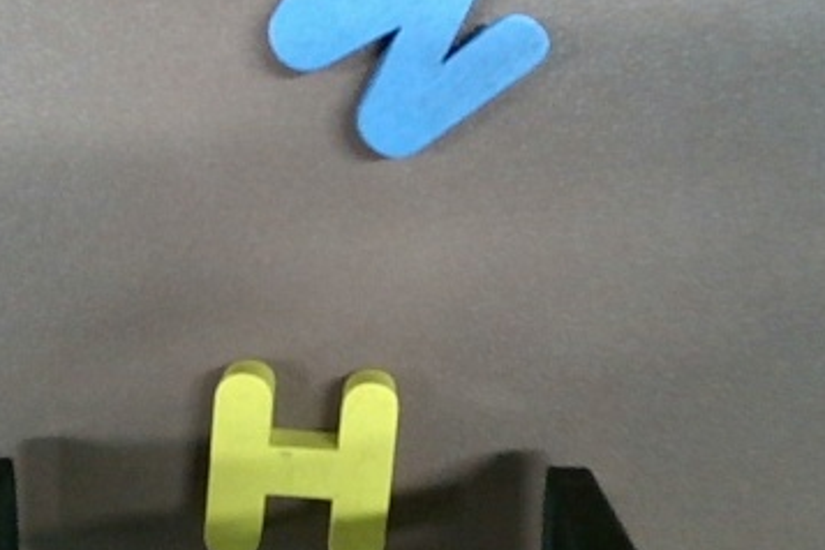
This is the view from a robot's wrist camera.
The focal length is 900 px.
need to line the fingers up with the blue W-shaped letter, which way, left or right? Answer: From what I can see, right.
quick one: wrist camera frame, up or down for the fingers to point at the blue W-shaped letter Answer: Head up to aim at the blue W-shaped letter.
